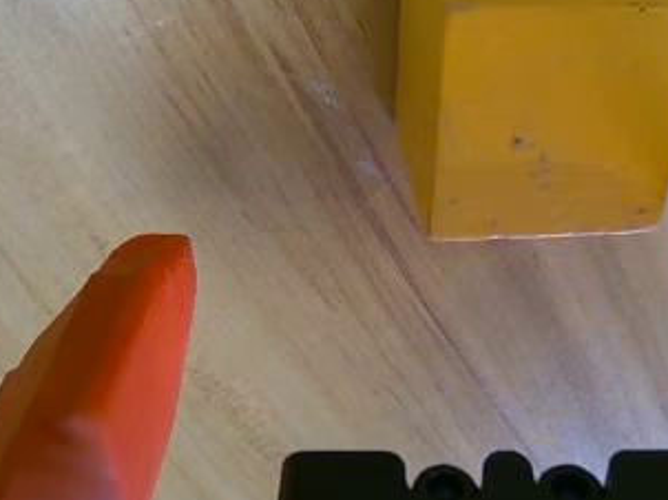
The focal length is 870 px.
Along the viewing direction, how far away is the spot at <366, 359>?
~204 millimetres
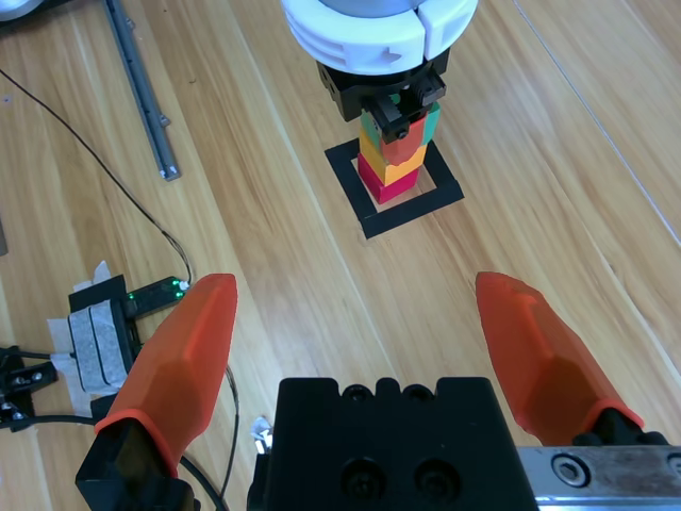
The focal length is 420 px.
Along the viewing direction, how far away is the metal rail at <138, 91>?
~432 millimetres
